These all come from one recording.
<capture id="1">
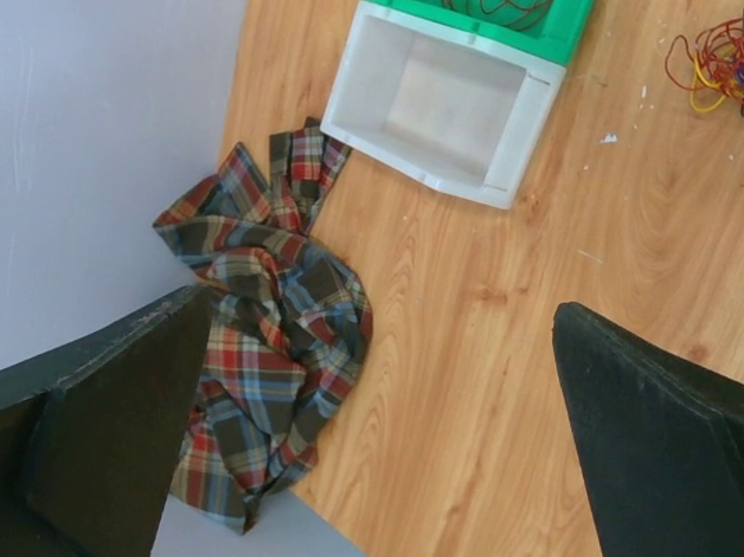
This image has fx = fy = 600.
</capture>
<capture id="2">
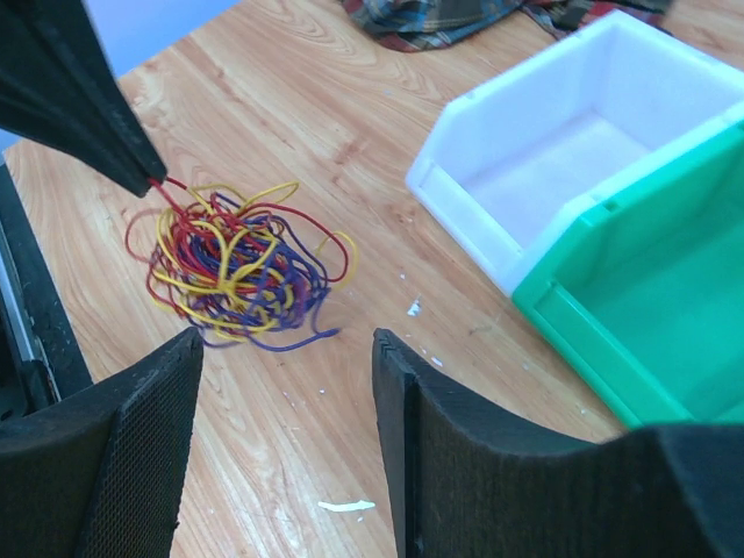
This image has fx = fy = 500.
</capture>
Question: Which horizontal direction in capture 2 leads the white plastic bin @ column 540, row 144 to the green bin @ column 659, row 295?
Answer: right

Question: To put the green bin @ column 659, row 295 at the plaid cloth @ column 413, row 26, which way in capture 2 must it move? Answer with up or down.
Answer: up

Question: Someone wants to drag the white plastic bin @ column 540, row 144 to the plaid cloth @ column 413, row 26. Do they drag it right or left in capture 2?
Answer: left

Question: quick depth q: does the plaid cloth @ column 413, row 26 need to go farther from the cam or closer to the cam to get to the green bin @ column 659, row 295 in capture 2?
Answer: closer

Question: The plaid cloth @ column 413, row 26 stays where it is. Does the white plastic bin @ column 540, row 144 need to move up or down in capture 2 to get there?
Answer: up

